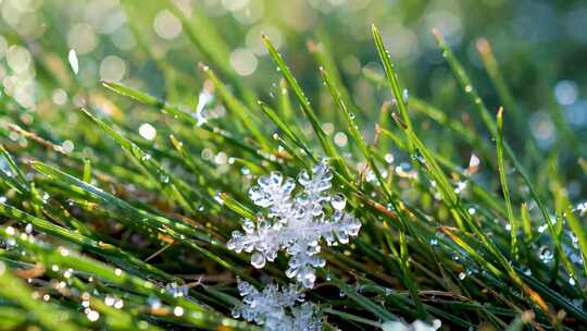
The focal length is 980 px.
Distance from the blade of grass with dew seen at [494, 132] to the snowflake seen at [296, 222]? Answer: 4 cm
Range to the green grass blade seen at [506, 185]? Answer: 12 cm
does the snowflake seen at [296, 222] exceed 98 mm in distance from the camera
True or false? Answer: True
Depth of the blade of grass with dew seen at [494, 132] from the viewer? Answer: 14 cm
